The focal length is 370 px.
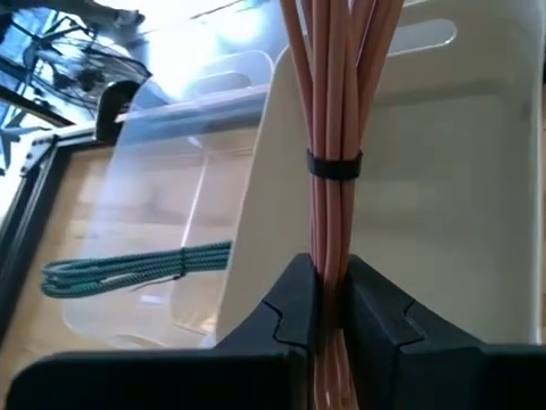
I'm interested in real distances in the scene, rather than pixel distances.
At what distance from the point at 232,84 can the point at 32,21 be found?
3323 millimetres

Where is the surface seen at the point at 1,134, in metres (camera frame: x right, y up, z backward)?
(-1.896, 0.489, -2.683)

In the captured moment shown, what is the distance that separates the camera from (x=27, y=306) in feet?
1.474

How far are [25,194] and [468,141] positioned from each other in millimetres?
550

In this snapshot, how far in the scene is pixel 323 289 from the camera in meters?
0.089

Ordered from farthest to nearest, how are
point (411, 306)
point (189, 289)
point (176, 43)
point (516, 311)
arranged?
point (176, 43) > point (189, 289) > point (516, 311) > point (411, 306)

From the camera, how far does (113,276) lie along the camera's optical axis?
0.257 meters

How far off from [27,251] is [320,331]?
0.506 meters

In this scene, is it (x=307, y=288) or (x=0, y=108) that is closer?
(x=307, y=288)

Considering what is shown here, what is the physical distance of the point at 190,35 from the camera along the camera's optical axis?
2183 mm

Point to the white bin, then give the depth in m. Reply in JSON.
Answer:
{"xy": [437, 171], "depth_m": 0.228}

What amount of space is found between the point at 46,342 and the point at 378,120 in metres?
0.406

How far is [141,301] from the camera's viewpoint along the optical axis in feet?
1.130

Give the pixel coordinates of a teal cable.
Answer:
(130,268)

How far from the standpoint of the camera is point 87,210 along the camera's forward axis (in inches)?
17.70

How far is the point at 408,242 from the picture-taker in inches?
8.83

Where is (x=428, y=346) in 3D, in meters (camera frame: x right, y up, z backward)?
(0.024, -0.022, -0.055)

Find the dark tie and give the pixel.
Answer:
[334,166]

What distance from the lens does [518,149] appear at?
201mm
